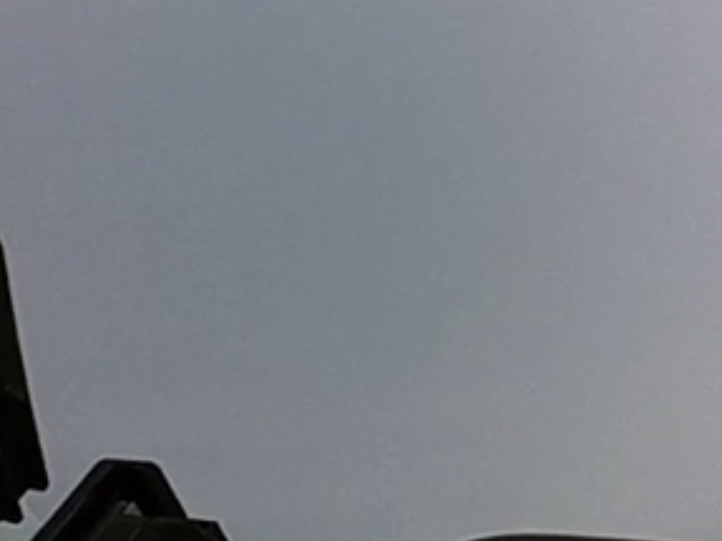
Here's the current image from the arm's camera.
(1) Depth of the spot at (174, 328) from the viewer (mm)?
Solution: Looks like 456 millimetres.
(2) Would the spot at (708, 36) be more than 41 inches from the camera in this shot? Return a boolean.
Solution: false
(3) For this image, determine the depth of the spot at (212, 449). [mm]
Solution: Roughly 486 millimetres.
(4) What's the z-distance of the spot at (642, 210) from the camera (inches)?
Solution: Somewhere near 19.7 inches.
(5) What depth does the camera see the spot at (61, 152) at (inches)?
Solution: It's 16.1 inches away.
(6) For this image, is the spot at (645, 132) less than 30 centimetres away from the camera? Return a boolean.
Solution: false
